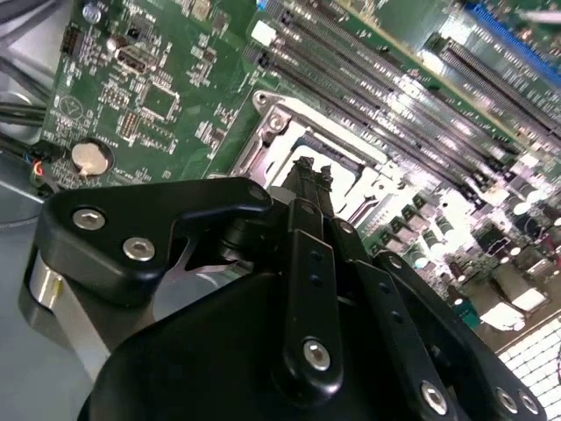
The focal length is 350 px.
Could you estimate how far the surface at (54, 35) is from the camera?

Its depth is about 17.9 cm.

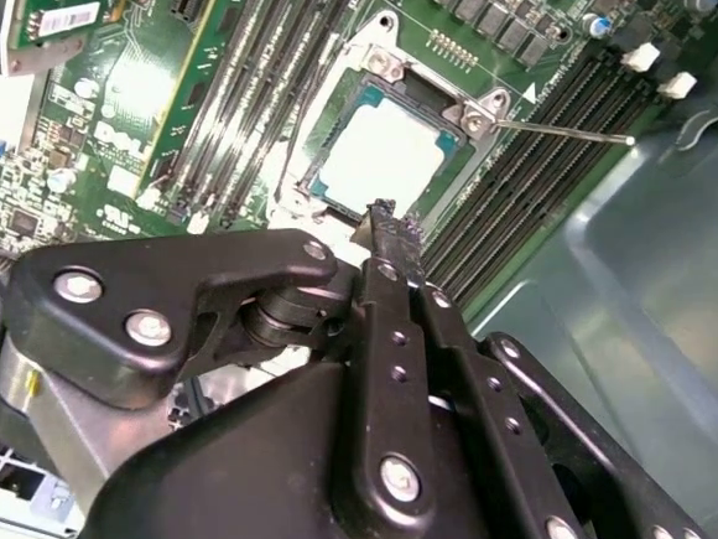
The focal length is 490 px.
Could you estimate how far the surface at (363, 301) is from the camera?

Its depth is about 10.5 cm.

